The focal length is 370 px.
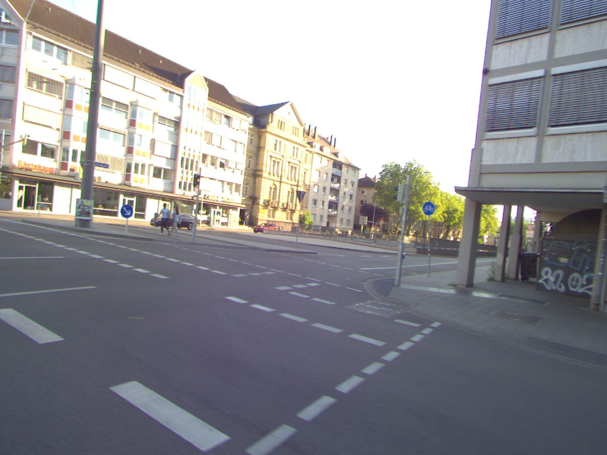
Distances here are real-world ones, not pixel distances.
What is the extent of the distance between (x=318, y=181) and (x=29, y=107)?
51.0 m

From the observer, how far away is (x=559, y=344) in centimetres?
712

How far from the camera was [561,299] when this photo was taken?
12660 millimetres

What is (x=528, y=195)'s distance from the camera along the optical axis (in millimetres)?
10450

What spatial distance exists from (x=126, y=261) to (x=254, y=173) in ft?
171

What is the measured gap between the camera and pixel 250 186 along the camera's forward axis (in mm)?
61102

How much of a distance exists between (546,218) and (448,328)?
17.8 meters

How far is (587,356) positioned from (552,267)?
29.6 ft

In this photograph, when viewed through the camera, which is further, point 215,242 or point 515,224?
point 215,242

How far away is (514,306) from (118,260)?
1098cm

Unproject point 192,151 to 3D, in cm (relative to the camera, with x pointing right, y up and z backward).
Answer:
(-1457, 959, -4843)

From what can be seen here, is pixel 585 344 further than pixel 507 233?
No

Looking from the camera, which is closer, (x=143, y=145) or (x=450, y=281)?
(x=450, y=281)

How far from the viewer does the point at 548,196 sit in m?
10.2

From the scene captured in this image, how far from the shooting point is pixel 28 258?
8.86 m

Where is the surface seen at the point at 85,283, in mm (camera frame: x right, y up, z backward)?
(-4207, -1027, -6985)

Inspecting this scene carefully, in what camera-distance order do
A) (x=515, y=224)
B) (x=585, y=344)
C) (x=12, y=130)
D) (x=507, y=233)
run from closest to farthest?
(x=585, y=344) < (x=507, y=233) < (x=515, y=224) < (x=12, y=130)

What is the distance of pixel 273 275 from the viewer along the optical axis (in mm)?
11445

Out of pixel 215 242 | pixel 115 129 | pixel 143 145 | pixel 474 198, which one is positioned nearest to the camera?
pixel 474 198

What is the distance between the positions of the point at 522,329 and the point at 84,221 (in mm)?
17088

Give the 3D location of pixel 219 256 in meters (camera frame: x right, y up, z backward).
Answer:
(-3.33, -1.10, -14.56)

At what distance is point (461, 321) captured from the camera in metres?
8.16

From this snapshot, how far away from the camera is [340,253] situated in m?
25.2
